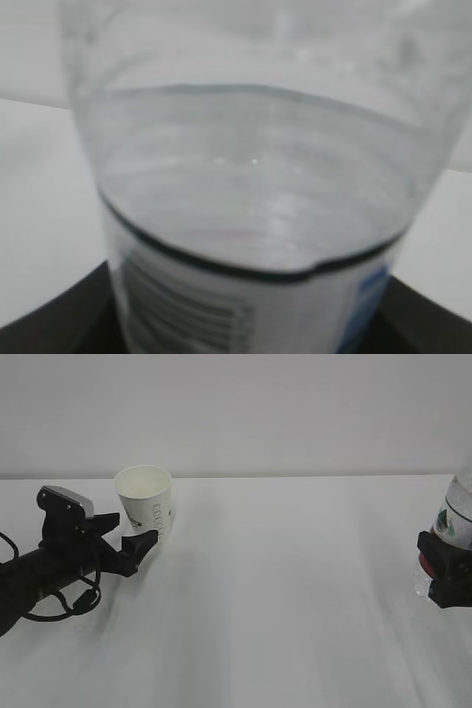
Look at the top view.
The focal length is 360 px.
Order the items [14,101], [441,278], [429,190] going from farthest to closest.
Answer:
[14,101], [429,190], [441,278]

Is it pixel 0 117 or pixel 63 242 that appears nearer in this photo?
pixel 63 242

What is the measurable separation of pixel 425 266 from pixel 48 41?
0.502m

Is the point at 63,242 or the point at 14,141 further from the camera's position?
the point at 14,141

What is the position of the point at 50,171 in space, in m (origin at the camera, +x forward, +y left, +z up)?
(0.397, 0.204, -0.008)

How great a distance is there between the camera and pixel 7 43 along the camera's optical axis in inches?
19.25

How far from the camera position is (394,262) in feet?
1.010

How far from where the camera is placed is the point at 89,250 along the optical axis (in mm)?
306

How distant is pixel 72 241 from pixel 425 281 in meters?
0.295

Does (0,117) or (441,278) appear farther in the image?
(0,117)

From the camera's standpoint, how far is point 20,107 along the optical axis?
1.698ft

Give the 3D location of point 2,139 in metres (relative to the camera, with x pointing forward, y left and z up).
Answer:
(0.444, 0.285, 0.029)

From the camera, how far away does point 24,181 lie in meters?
0.379

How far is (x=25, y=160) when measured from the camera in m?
0.411

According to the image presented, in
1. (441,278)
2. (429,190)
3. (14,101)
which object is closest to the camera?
(441,278)

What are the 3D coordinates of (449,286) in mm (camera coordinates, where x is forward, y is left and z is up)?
(291, -169, -98)

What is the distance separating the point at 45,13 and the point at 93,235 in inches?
12.01

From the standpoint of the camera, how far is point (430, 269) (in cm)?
30.5

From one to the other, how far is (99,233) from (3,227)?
8.4 centimetres

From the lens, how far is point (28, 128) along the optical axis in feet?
1.540

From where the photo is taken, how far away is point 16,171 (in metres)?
0.393

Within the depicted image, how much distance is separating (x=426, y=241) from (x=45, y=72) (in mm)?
508

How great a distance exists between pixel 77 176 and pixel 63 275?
0.136m
